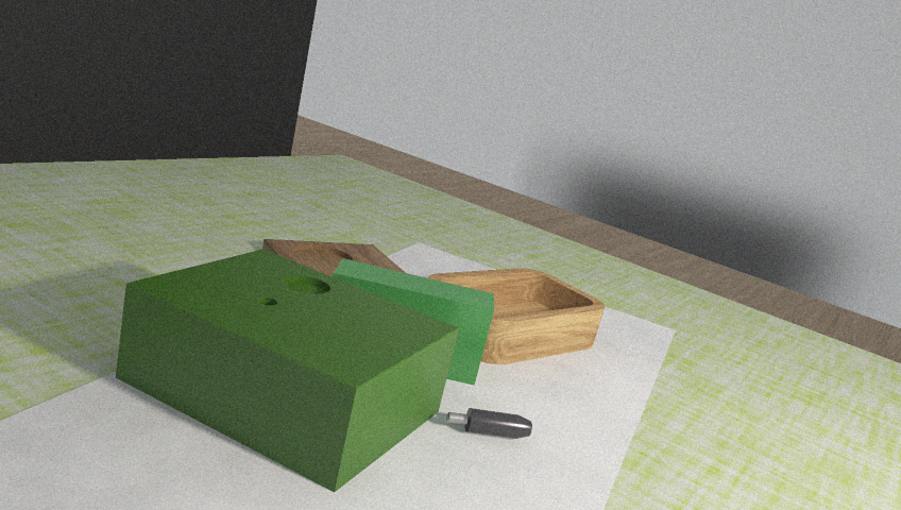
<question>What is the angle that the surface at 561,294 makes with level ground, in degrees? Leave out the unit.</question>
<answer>90</answer>
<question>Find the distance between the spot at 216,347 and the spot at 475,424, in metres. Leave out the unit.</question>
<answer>0.134</answer>
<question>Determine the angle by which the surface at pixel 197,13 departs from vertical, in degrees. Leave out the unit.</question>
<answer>0</answer>
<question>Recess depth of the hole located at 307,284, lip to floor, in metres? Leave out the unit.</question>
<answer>0.004</answer>
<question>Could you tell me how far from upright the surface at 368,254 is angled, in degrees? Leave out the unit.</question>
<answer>90</answer>
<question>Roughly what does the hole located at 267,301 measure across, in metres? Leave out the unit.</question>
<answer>0.010</answer>
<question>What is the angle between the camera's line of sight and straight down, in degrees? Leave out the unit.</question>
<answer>73</answer>
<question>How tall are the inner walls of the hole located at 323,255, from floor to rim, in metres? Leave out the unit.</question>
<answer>0.004</answer>
